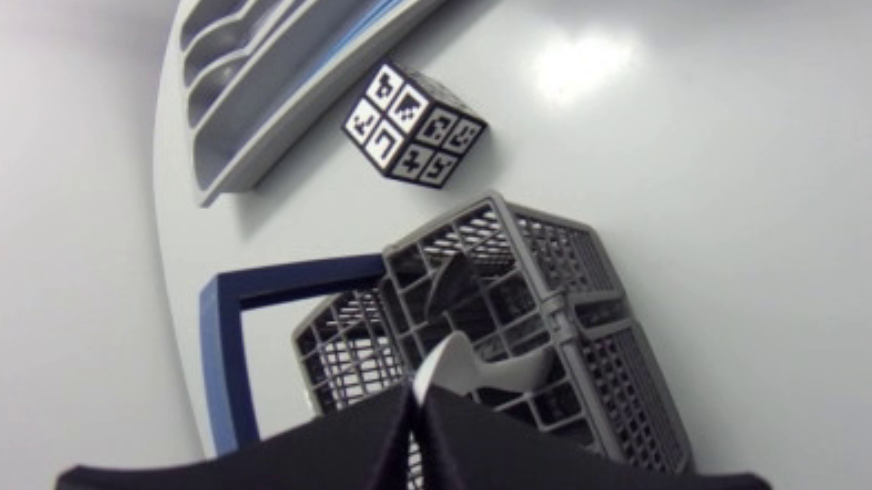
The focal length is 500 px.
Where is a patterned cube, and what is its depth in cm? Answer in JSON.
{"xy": [413, 127], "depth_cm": 29.9}
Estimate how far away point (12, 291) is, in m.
0.498
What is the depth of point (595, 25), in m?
0.282
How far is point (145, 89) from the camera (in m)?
0.787
